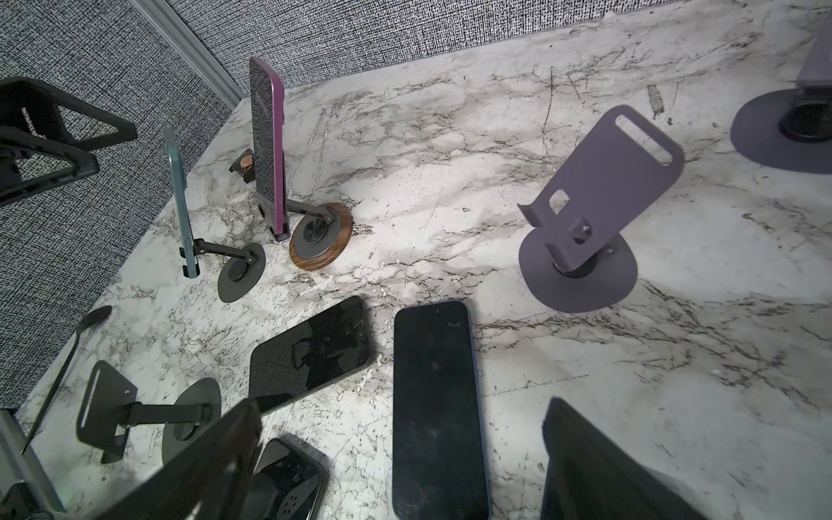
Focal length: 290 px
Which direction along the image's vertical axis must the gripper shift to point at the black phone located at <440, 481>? down
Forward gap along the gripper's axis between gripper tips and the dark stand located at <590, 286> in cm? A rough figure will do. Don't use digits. fourteen centimetres
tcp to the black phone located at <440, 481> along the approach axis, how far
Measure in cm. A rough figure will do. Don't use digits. six centimetres
